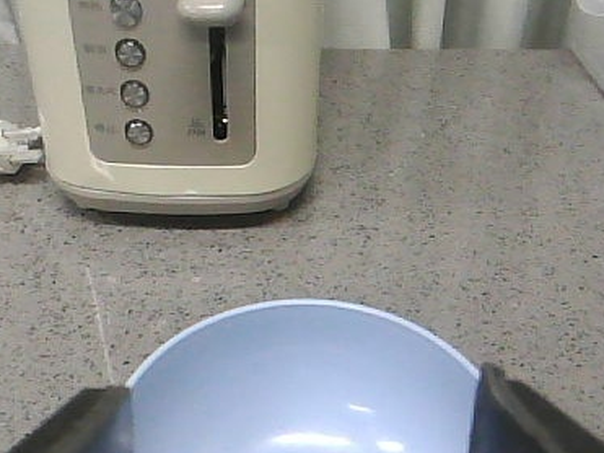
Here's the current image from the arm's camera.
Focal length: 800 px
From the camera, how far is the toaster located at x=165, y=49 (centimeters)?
37.3
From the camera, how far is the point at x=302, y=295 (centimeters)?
39.8
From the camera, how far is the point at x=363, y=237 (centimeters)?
44.0
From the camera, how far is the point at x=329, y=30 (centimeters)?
64.2
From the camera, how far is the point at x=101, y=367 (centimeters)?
35.5
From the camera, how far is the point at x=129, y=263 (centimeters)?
41.6
